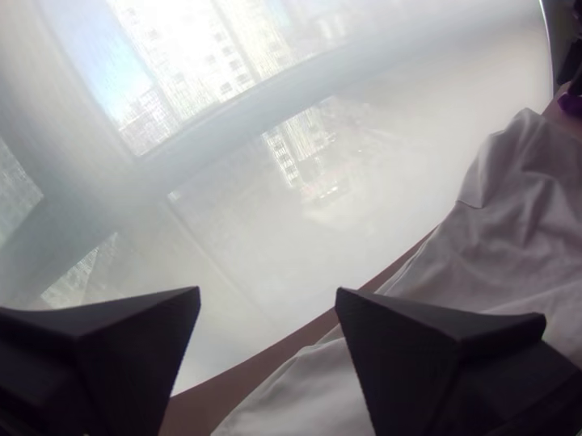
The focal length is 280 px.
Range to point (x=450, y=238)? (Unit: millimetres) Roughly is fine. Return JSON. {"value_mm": 284}
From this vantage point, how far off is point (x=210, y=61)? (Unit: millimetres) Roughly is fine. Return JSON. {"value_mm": 283}
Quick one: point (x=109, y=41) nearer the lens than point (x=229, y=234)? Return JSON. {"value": true}
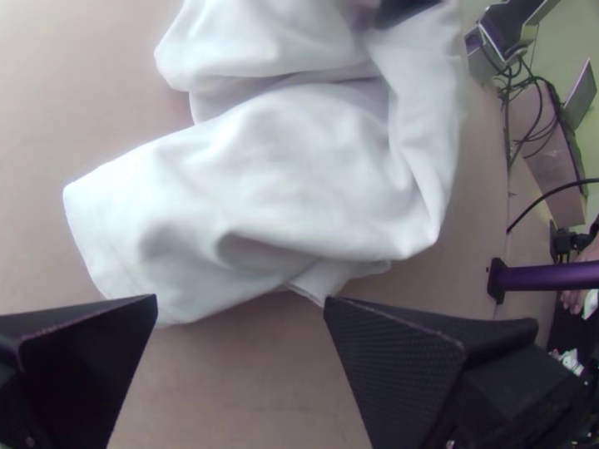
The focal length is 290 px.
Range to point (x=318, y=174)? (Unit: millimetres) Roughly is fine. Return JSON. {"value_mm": 129}
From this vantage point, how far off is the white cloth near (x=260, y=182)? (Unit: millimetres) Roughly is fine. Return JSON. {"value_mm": 119}
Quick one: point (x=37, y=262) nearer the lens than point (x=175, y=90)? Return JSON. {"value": true}
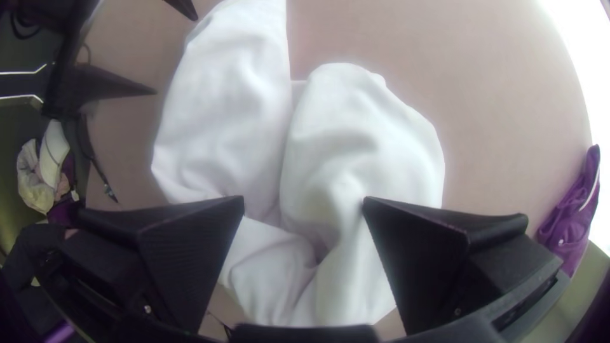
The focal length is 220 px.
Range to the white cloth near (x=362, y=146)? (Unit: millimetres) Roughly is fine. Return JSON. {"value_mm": 126}
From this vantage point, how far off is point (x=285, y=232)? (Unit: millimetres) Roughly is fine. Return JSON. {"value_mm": 142}
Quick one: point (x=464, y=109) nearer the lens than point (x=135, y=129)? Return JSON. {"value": true}
